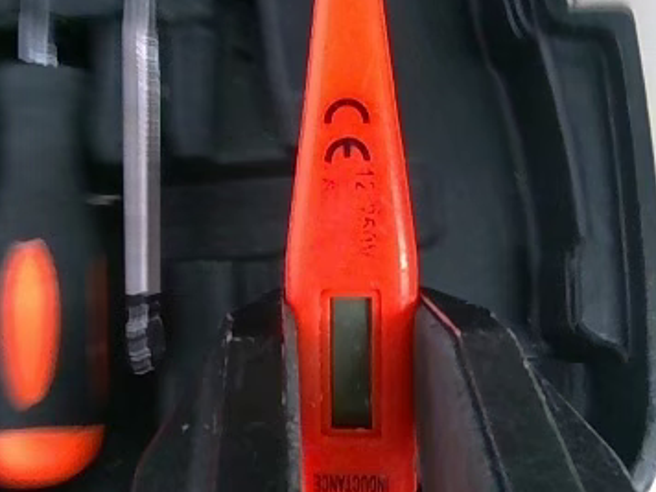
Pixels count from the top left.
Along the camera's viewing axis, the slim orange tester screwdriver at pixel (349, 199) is 94 mm out.
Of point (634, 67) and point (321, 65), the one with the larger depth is point (634, 67).
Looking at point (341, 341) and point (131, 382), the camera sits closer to point (341, 341).
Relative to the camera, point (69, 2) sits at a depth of 145 mm.
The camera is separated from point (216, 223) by 149 mm.
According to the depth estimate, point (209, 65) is 147 mm from the camera.
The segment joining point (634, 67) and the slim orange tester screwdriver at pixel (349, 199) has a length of 81 mm.
